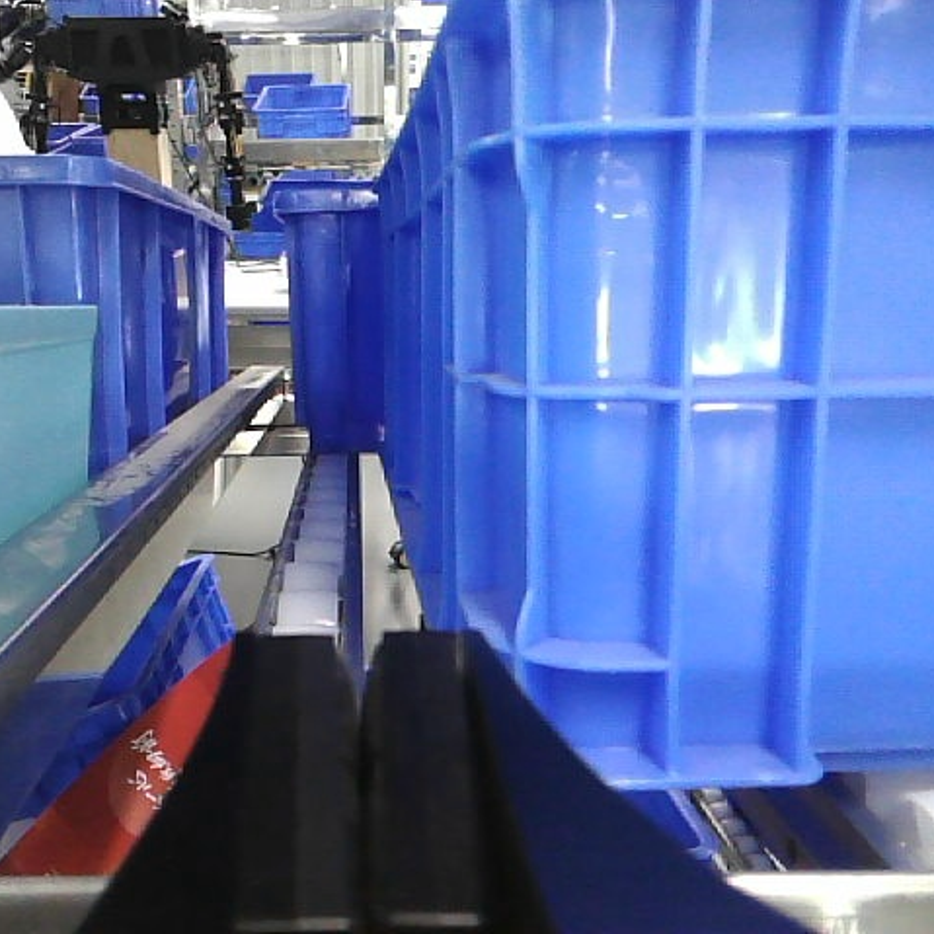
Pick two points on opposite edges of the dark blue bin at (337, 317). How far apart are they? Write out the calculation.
Real size ~ 17.1 cm
Edge pixels: (325, 184), (351, 452)
Size in pixels = sqrt((351 - 325)**2 + (452 - 184)**2) = 269 px
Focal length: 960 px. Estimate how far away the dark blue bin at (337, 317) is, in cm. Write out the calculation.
Depth = focal length * real size / size in pixels = 960 * 17.1 / 269 = 61.0 cm
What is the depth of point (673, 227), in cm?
19.2
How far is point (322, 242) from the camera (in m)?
0.588
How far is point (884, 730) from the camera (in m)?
0.220
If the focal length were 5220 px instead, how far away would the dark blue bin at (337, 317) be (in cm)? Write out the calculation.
Depth = focal length * real size / size in pixels = 5220 * 17.1 / 269 = 331.8 cm
